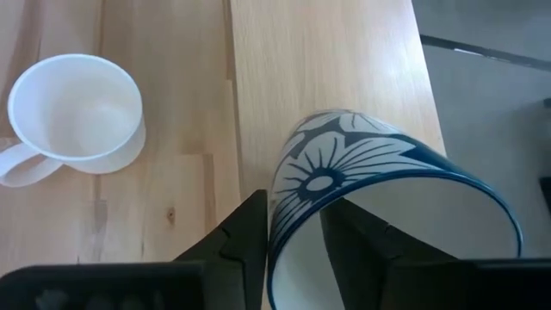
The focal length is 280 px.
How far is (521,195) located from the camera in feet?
6.034

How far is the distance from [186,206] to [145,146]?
3.10 inches

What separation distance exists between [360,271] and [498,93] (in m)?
2.569

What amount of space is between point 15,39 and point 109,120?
12.3 centimetres

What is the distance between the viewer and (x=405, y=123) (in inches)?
9.85

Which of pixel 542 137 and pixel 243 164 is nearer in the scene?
pixel 243 164

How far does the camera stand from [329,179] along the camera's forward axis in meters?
0.085

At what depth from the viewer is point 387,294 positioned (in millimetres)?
60

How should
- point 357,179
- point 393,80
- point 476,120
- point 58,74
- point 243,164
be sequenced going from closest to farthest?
point 357,179 → point 243,164 → point 58,74 → point 393,80 → point 476,120

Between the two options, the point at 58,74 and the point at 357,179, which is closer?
the point at 357,179

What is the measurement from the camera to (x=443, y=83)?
182.4 centimetres

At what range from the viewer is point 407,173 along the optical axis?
0.079 meters

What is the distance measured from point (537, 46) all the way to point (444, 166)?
3.334m

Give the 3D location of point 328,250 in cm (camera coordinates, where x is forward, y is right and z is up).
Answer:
(9.9, 1.9, -3.5)

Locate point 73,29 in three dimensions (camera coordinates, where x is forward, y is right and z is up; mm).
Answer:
(306, -222, 136)

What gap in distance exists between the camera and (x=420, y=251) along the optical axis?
0.064 meters

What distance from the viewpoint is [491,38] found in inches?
85.14

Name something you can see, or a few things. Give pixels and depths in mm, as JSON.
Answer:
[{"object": "tilted flower-patterned cup", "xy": [362, 173], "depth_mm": 82}, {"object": "shelf", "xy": [327, 60], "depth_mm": 234}]
